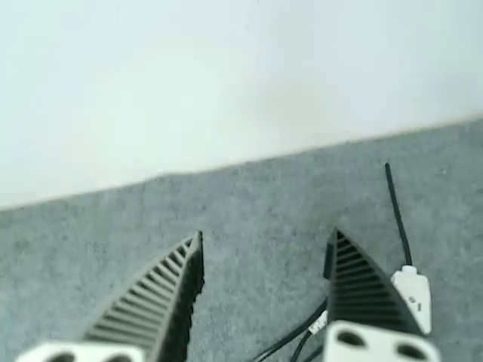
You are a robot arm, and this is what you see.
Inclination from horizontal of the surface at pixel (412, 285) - 3 deg
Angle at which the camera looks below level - 55 deg
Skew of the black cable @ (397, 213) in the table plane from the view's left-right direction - 87 deg
